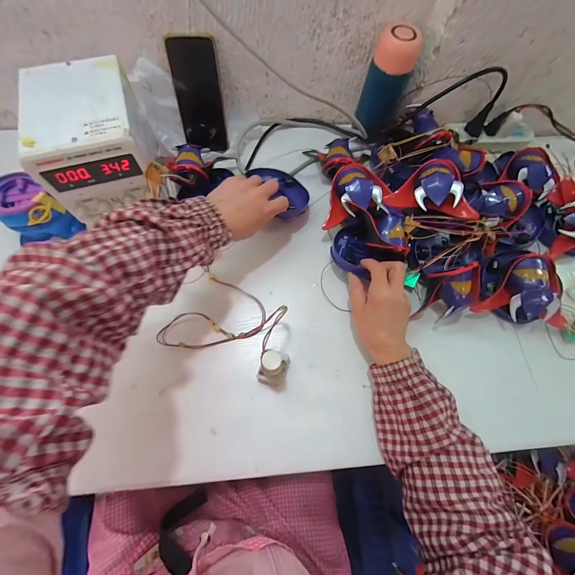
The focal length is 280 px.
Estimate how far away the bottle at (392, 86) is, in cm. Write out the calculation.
Endpoints: (409, 24), (367, 134)
True span ~ 20.0 cm
Span in pixels = sqrt((409 - 367)**2 + (134 - 24)**2) = 118 px
Depth = focal length * true span / span in pixels = 280 * 20.0 / 118 = 47.5 cm
